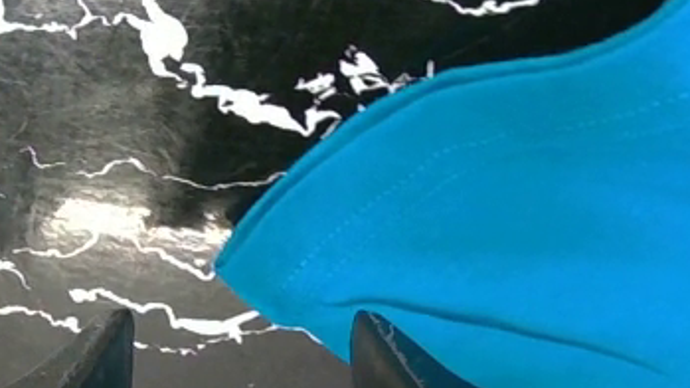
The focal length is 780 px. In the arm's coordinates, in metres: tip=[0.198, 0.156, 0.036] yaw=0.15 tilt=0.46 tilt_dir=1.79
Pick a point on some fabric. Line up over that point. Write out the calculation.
Fabric: pixel (619, 230)
Spot straight below the gripper: (242, 282)
Error right in the image ~ 0.081 m
Error up in the image ~ 0.010 m
Image right, in the arm's axes = (cos(yaw), sin(yaw)) = (cos(0.15), sin(0.15)) = (0.989, 0.149)
Image up, in the arm's axes = (-sin(yaw), cos(yaw)) = (-0.149, 0.989)
Move = error right * image right + error up * image up = 0.081 * (0.989, 0.149) + 0.010 * (-0.149, 0.989) = (0.079, 0.022) m
Goal = tip + move = (0.198, 0.156) + (0.079, 0.022) = (0.277, 0.178) m
Length of the move = sqrt(0.079**2 + 0.022**2) = 0.082 m
Already lined up (within 0.02 m)? 0.082 >= 0.02, so no
